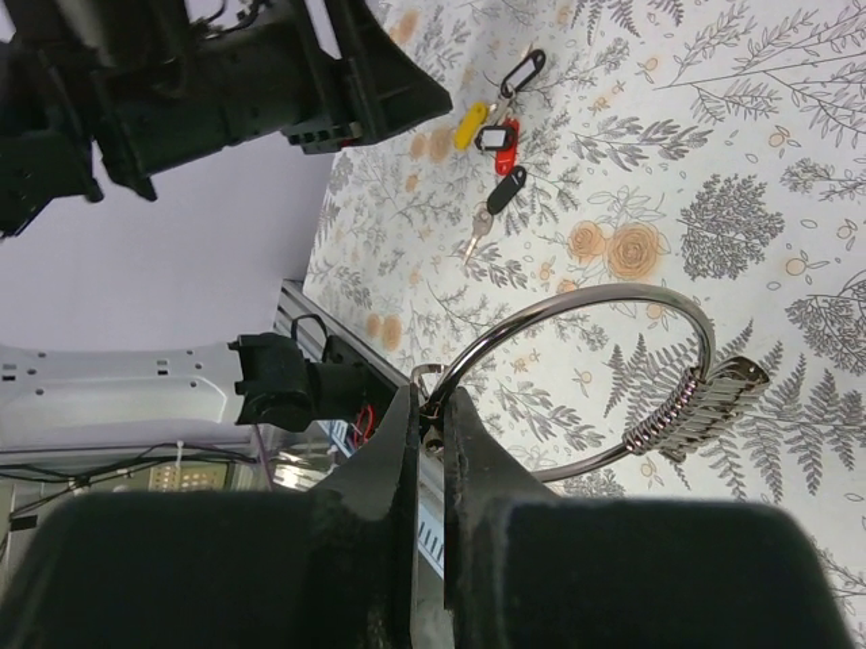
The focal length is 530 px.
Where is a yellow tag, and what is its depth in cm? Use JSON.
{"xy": [476, 114], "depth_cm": 48.5}
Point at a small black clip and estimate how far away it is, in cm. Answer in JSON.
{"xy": [531, 66], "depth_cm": 43.7}
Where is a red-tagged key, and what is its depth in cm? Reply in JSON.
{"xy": [506, 156], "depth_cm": 45.0}
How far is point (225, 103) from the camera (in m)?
0.279
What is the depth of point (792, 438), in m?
0.267
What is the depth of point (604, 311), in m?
0.362
